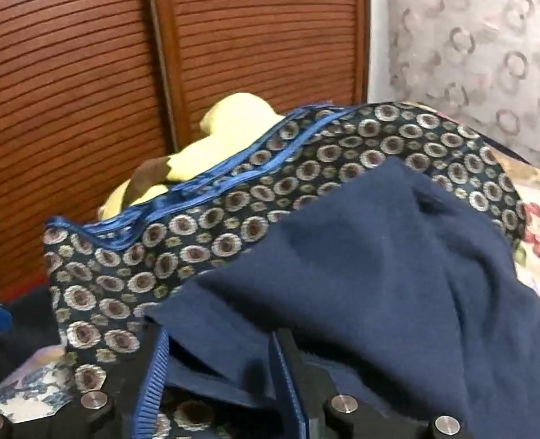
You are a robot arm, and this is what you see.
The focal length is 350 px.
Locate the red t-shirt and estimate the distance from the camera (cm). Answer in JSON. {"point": null, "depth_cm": null}
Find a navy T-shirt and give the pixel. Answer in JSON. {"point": [399, 276]}
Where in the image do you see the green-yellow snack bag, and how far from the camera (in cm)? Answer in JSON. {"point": null, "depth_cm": null}
